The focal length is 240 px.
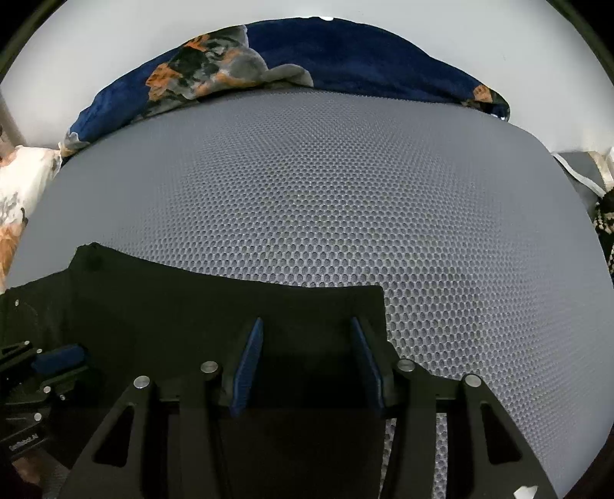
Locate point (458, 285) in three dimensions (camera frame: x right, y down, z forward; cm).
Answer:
(10.4, 1.7, 13.9)

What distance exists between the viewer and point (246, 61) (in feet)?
0.785

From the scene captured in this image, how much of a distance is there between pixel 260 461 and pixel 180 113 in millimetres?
445

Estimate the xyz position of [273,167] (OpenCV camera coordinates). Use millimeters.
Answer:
(-30, -83, 201)

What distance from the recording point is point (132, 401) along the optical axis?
5.4 centimetres

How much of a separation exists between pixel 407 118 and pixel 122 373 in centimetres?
38.7

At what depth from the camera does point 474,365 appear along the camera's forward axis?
0.113m

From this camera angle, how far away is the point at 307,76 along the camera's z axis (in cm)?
25.9

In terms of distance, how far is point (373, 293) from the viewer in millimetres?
136

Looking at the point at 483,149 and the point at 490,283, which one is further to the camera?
the point at 483,149

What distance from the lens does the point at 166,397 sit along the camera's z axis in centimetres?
6.4

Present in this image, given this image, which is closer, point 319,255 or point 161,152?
point 319,255

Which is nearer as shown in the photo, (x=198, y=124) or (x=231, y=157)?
(x=231, y=157)

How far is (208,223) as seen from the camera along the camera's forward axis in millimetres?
177

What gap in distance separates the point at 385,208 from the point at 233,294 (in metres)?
0.126

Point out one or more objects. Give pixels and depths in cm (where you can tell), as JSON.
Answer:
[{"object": "pants", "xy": [192, 306], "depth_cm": 14.0}, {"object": "mesh", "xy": [345, 192]}]

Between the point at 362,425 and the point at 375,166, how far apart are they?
0.198 meters

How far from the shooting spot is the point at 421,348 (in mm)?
123
